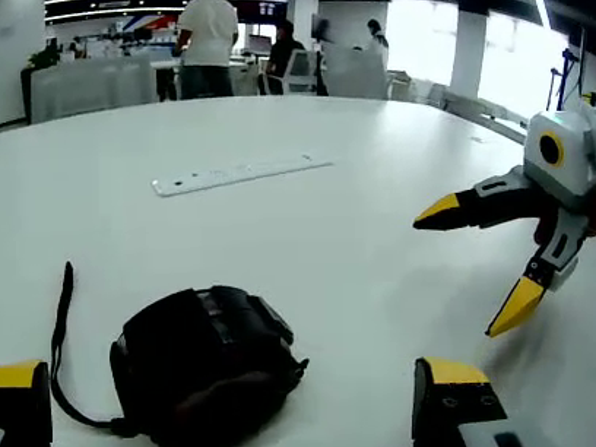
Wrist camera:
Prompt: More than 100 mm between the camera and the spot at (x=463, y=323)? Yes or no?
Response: yes

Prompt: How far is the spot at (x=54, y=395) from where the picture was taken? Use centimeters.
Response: 12.4 cm

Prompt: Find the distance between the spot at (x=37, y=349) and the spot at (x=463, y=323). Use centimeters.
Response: 35.1 cm

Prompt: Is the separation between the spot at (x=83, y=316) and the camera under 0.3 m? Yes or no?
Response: yes

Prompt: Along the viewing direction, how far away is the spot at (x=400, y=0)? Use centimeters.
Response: 498.9 cm

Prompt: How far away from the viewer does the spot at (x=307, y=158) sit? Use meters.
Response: 0.527 m

